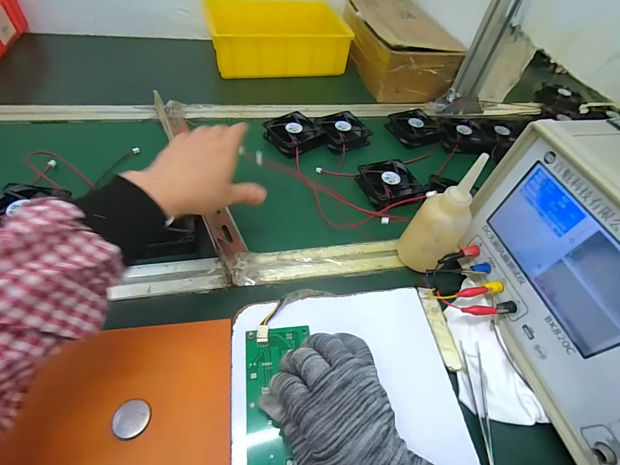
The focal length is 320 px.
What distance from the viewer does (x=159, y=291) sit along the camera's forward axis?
362 millimetres

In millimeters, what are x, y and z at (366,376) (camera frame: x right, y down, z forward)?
(44, 112, 246)

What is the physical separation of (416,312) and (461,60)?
21.06 inches

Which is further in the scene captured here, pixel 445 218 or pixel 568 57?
pixel 568 57

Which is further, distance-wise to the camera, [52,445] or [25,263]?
[52,445]

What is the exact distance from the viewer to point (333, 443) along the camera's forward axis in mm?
207

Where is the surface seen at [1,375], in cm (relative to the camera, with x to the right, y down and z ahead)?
(-17.2, 8.0, 17.7)

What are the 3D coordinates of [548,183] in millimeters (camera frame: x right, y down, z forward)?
(222, -45, 295)

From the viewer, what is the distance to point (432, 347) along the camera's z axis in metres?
0.337

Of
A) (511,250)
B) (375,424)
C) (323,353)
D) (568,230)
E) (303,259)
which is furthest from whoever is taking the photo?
(303,259)

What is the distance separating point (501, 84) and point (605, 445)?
2.149 ft

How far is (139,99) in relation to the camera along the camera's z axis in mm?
758

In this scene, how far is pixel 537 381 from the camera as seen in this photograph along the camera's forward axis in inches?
12.52

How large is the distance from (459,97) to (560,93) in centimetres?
30.2

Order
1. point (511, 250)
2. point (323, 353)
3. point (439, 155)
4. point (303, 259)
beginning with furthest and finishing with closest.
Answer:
point (439, 155) → point (303, 259) → point (511, 250) → point (323, 353)

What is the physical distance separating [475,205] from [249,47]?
20.59 inches

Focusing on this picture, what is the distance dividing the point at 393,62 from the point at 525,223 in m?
0.424

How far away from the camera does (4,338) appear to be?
0.602 feet

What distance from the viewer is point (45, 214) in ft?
0.703

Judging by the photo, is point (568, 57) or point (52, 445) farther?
point (568, 57)

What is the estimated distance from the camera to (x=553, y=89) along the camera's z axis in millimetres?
735

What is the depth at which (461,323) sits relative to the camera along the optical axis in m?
0.361

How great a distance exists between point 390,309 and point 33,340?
0.308 m
